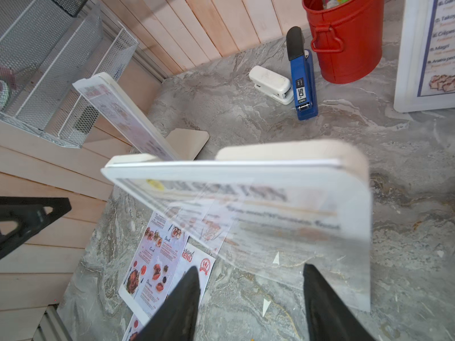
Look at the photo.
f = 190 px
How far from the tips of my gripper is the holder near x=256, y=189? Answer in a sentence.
The Euclidean distance from the gripper fingertips to the holder near x=256, y=189 is 1.8 in.
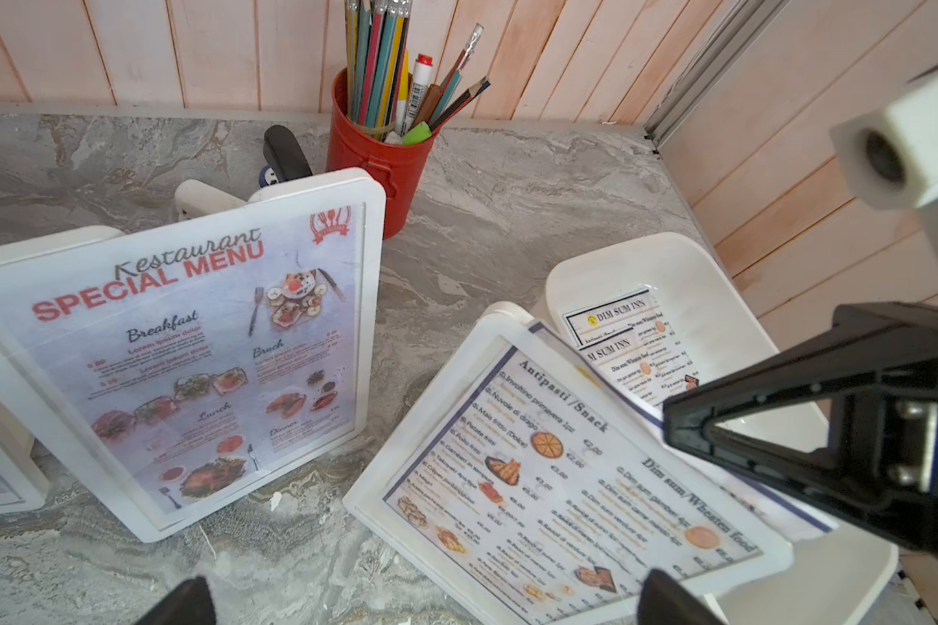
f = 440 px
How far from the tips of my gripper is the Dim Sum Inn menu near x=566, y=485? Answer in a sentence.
The Euclidean distance from the gripper fingertips to the Dim Sum Inn menu near x=566, y=485 is 5.5 in.
